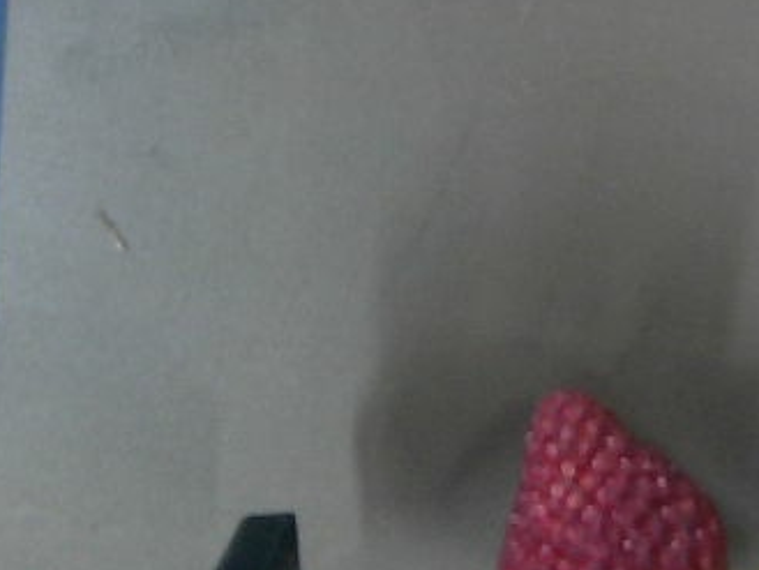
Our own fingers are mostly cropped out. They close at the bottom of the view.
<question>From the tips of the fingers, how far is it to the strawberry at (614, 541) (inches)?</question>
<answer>That's about 1.0 inches.</answer>
